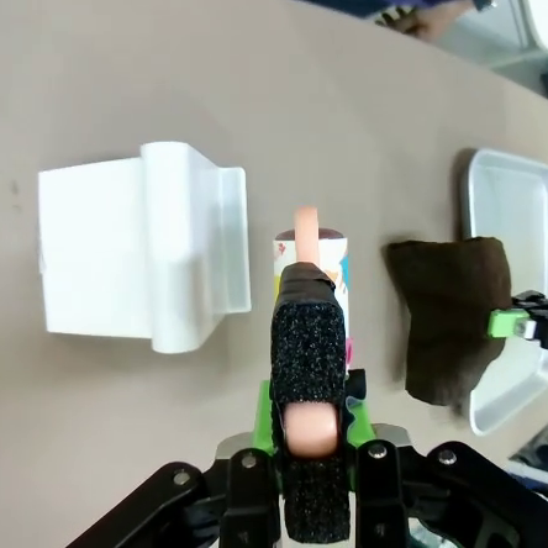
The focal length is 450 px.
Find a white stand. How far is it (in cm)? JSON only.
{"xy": [143, 233], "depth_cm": 24.7}
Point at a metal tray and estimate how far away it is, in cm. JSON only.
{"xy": [511, 193], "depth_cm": 54.3}
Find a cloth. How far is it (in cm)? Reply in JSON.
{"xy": [451, 283], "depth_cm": 38.2}
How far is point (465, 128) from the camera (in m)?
0.491
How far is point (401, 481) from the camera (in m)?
0.094
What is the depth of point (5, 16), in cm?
23.8
